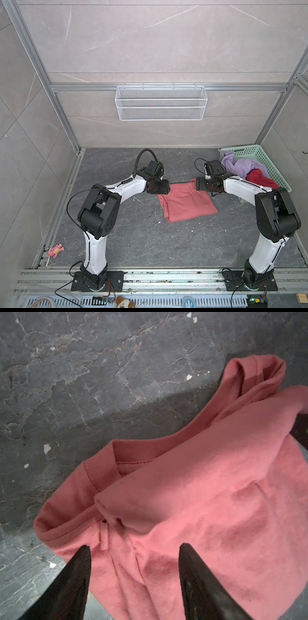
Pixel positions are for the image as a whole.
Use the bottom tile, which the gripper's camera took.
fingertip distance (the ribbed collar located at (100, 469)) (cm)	6
